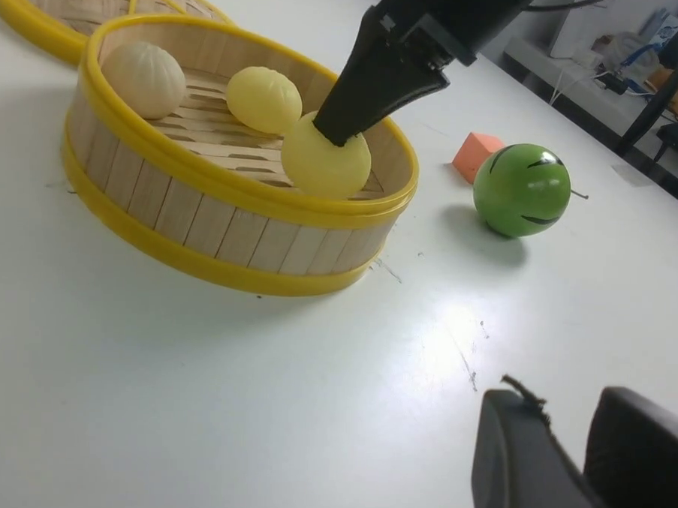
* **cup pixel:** Cup not found.
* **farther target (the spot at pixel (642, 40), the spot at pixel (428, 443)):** spot at pixel (642, 40)
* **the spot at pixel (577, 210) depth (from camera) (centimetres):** 74.1
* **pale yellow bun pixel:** (263, 99)
